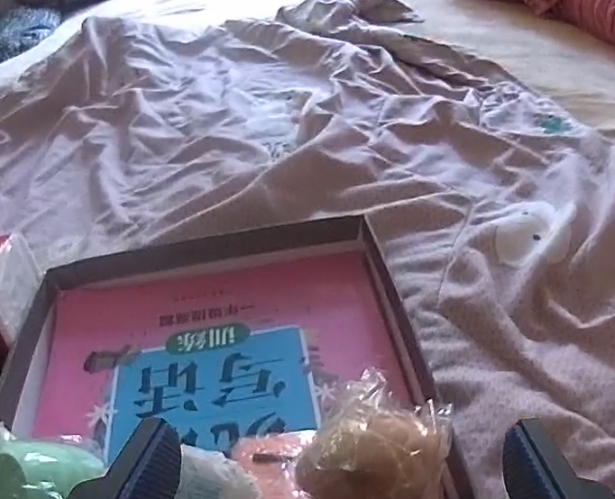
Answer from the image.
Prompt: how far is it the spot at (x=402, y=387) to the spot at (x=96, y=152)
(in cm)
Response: 44.8 centimetres

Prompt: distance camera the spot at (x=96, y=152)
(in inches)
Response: 22.7 inches

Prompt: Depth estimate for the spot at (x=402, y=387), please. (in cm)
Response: 27.7 centimetres

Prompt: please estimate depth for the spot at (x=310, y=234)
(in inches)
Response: 14.4 inches

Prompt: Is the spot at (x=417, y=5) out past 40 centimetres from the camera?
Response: Yes

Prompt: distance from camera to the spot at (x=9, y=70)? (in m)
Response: 1.079 metres

